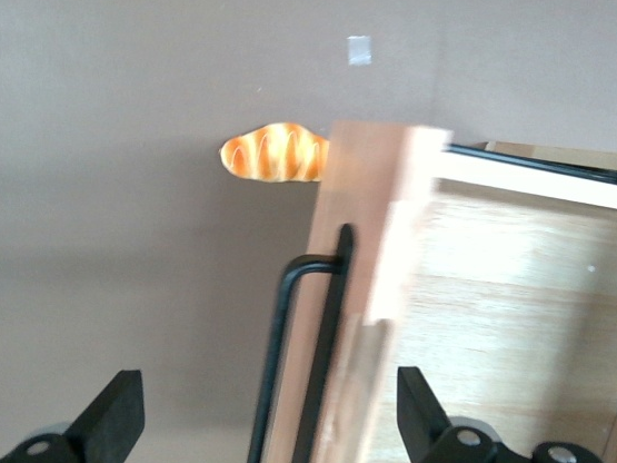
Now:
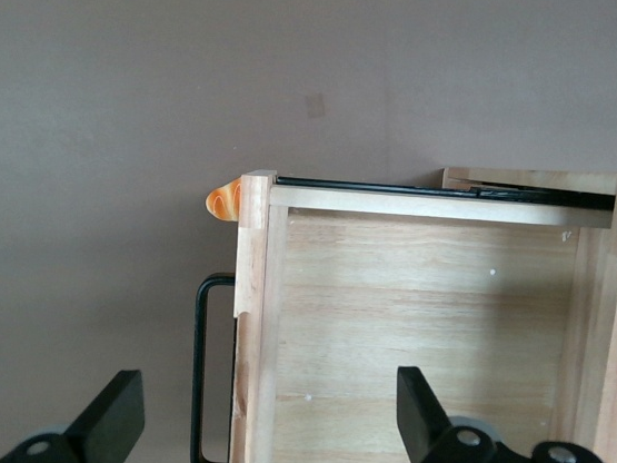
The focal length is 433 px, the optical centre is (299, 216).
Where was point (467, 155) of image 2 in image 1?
[512, 129]
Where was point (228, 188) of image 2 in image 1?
[251, 138]
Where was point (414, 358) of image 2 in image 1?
[490, 360]
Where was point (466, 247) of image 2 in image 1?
[569, 238]
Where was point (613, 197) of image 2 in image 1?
out of view
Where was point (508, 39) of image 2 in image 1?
[576, 4]
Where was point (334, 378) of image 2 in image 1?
hidden
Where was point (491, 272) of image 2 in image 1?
[589, 268]
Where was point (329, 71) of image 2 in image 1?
[382, 11]
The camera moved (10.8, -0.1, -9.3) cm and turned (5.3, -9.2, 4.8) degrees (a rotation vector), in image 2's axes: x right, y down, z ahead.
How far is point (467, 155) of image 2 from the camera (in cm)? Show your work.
Same point in image 1: (512, 129)
Lens distortion: small
Without the rotation = (512, 129) rotated by (-5.3, 9.2, -4.8) degrees = (594, 142)
Shift in x = 594 - 467 = 127 px
Pixels from centre = 594 - 299 = 295 px
Depth = (focal length × move right - pixels from centre × move ahead) / shift = (433 × 10.8 - 295 × (-9.3)) / 127 = (4676.4 - (-2743.5)) / 127 = 7419.9 / 127 = 58.4 cm
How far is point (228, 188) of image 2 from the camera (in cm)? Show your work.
Same point in image 1: (251, 138)
Lens distortion: small
Without the rotation = (251, 138) rotated by (-5.3, 9.2, -4.8) degrees = (316, 180)
Shift in x = 316 - 228 = 88 px
Pixels from centre = 316 - 299 = 17 px
Depth = (focal length × move right - pixels from centre × move ahead) / shift = (433 × 10.8 - 17 × (-9.3)) / 88 = (4676.4 - (-158.1)) / 88 = 4834.5 / 88 = 54.9 cm
